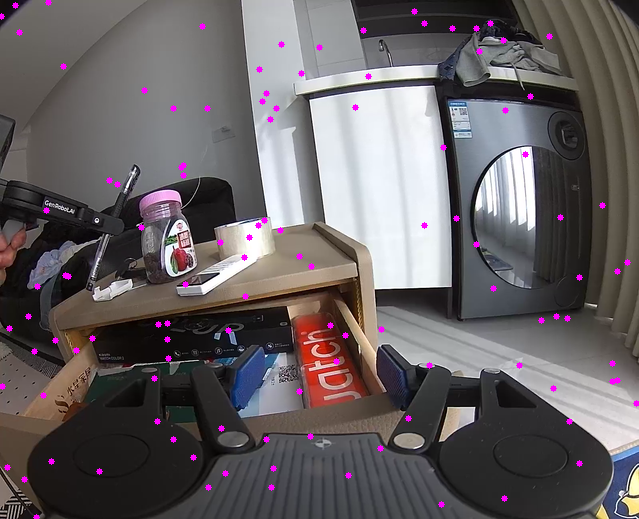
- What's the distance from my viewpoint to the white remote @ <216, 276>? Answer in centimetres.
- 30.7 centimeters
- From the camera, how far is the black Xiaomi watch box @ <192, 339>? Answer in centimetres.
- 32.7 centimeters
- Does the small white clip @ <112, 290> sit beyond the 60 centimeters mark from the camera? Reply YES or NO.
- NO
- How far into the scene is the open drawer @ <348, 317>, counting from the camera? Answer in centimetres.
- 31.2 centimeters
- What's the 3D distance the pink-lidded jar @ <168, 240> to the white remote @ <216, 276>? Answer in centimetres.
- 11.3 centimeters
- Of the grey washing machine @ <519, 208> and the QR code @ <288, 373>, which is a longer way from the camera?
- the grey washing machine
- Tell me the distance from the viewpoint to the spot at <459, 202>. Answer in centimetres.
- 87.9 centimeters
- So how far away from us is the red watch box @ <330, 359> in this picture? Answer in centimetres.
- 29.8 centimeters
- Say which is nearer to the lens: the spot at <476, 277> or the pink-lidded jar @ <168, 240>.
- the pink-lidded jar @ <168, 240>
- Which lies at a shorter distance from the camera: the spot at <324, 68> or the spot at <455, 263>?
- the spot at <455, 263>
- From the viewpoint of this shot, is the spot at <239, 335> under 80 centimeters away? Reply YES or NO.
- YES
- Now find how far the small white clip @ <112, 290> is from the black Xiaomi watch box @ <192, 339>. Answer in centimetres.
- 13.8 centimeters
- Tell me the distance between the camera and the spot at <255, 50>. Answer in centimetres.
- 97.7 centimeters
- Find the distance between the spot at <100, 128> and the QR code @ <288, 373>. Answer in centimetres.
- 282.1 centimeters
